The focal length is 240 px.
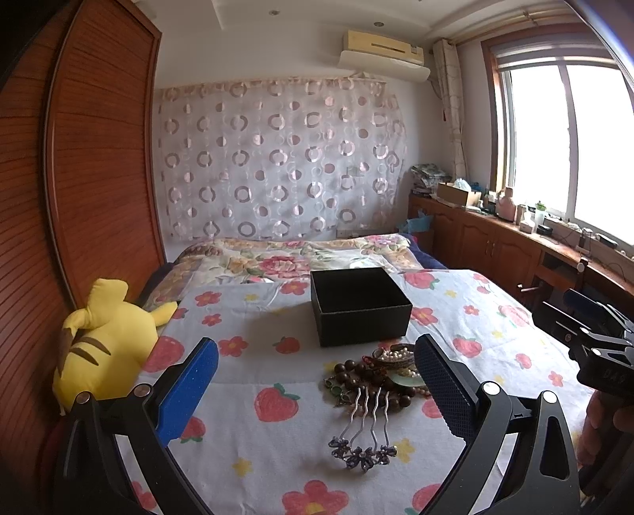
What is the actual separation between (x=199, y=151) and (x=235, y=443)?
2190 mm

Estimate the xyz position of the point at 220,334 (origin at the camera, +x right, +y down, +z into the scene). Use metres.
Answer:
(-0.146, 0.098, 0.342)

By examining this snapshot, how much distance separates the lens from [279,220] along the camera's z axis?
2.16m

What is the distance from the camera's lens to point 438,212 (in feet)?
6.06

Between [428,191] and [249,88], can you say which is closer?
[249,88]

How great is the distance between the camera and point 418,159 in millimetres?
2119

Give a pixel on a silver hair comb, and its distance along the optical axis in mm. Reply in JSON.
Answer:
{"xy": [361, 457], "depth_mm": 166}

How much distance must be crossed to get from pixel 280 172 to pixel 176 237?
1145 millimetres

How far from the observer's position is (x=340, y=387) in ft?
0.82

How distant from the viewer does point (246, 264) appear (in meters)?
1.20

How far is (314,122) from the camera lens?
1.84 m

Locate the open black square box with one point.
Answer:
(359, 303)

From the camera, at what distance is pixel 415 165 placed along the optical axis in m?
2.14

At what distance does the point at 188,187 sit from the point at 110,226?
1345 mm

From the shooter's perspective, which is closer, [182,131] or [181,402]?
[181,402]

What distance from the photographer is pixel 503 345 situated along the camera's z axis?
11.36 inches

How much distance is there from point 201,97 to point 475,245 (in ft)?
8.23

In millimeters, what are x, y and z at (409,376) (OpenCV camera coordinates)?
(103, 119, 239)

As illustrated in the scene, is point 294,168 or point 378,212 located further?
point 378,212
